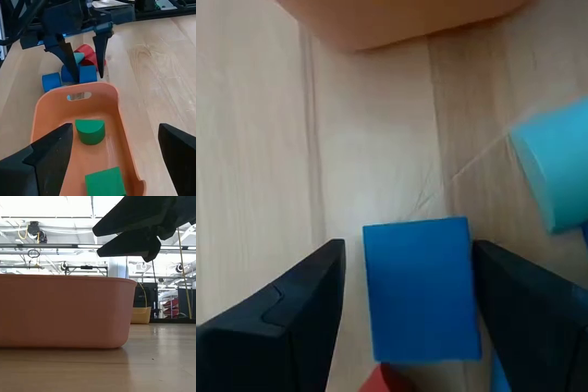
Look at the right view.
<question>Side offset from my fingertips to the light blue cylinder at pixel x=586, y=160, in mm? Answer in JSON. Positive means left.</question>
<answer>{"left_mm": -48}</answer>
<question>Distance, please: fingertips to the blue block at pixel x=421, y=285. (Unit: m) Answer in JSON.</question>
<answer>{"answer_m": 0.012}</answer>
